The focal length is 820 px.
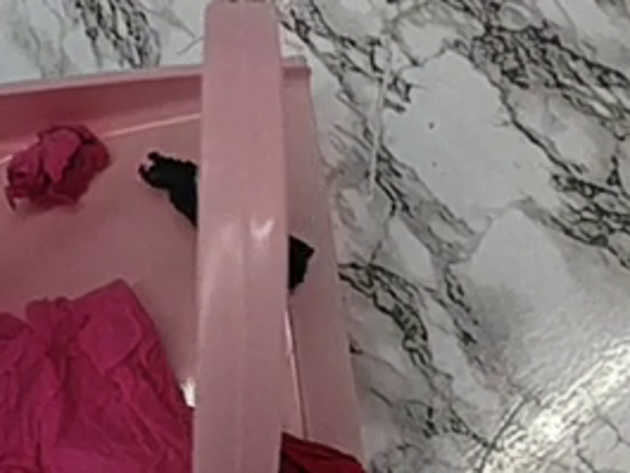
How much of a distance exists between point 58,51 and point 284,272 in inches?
9.42

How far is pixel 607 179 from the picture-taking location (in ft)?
0.823

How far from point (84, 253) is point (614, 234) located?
16.0 cm

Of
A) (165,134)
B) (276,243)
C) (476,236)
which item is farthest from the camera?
(476,236)

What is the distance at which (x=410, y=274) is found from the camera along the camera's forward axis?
0.826ft

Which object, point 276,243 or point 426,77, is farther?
point 426,77

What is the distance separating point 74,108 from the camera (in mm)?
223

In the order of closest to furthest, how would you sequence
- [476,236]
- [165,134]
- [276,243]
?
[276,243], [165,134], [476,236]

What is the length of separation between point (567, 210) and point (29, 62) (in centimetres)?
20.1

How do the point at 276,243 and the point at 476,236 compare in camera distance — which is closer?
the point at 276,243

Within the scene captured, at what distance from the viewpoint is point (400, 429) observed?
23.9 cm

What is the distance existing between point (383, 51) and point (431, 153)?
0.040m

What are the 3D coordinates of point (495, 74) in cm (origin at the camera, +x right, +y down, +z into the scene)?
(6.1, -5.3, 26.6)

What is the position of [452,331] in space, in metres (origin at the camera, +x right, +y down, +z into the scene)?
(0.042, 0.028, 0.245)

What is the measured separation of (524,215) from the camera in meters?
0.252

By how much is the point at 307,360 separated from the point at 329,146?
77 millimetres

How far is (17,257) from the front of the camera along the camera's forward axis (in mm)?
221

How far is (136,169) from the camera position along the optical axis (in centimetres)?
22.8

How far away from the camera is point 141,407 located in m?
0.194

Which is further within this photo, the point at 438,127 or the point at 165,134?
the point at 438,127

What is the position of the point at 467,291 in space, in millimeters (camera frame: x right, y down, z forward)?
(47, 16, 248)

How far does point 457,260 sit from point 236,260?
0.174 metres

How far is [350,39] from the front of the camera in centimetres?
27.7
